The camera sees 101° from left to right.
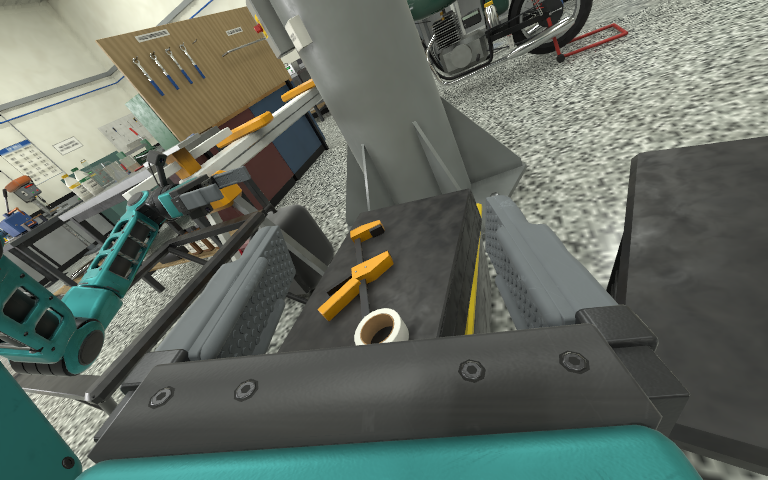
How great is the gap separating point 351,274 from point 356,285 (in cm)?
5.3

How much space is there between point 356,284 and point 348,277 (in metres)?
0.05

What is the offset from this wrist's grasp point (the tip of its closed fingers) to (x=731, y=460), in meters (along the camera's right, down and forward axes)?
(0.279, 0.178, 0.103)

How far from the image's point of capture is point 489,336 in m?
0.06

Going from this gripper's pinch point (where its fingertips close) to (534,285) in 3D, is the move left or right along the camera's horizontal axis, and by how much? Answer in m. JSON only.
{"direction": "right", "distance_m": 0.042}

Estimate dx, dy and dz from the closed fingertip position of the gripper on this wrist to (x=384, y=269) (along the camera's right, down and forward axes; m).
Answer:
(0.001, 0.076, 0.653)

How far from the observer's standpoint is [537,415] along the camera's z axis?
0.05m

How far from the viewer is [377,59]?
1.27m

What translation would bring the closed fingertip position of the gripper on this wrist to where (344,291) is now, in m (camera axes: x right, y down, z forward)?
(-0.095, 0.125, 0.616)

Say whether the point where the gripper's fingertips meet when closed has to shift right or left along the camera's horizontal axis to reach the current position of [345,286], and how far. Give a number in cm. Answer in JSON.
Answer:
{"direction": "left", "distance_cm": 9.4}

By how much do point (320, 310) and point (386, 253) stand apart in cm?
21.2

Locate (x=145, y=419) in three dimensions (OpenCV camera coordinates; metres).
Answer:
(-0.045, 0.034, 0.060)

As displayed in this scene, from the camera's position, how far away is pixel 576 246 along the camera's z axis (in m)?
1.18

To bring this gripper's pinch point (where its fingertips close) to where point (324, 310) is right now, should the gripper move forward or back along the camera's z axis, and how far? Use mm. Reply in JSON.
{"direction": "forward", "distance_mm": 594}

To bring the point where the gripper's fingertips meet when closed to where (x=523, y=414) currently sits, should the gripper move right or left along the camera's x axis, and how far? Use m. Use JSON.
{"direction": "right", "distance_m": 0.022}

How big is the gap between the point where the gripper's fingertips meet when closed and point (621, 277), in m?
0.40

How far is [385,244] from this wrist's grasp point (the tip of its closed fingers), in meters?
0.75

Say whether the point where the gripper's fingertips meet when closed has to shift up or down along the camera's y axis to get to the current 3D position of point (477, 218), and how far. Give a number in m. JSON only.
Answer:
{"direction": "up", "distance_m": 0.062}

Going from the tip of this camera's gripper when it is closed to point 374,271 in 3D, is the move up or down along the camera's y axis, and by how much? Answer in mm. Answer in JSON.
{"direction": "down", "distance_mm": 79}

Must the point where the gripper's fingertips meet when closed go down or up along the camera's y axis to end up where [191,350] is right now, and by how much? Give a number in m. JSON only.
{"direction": "down", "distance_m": 0.032}
